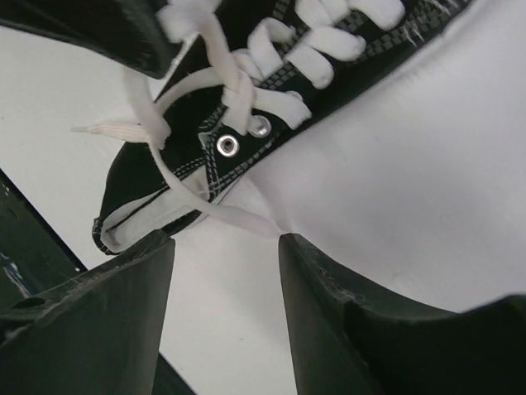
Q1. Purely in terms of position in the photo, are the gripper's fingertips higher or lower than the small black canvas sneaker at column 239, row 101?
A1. lower

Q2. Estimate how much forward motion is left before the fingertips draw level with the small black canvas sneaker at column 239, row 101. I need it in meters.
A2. approx. 0.044 m

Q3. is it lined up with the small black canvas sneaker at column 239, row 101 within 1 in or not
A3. no

